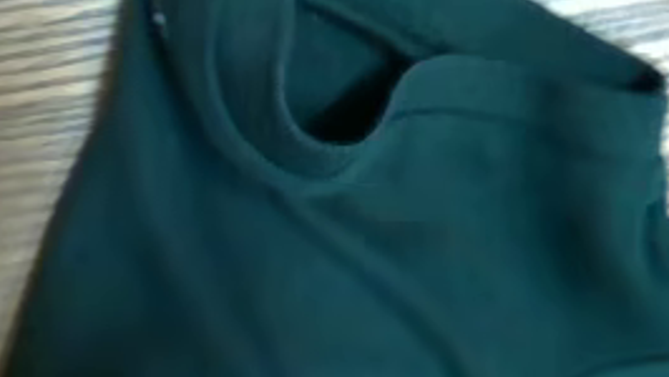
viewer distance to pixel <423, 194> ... 20.1cm
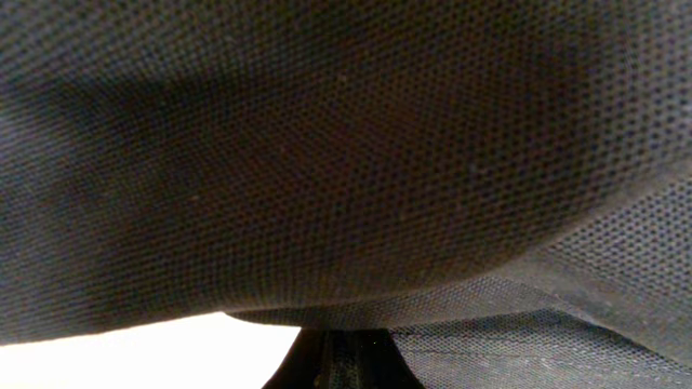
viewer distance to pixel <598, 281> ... 6.1cm
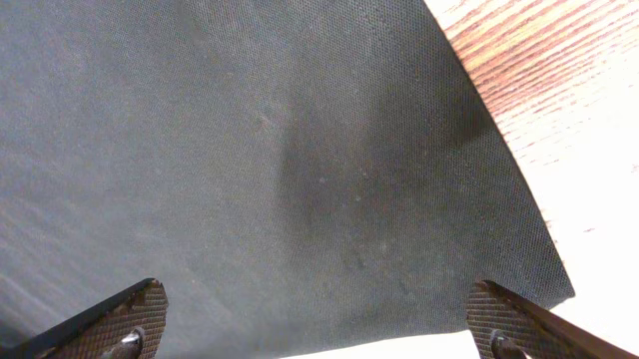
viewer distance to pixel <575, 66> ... 10.9cm
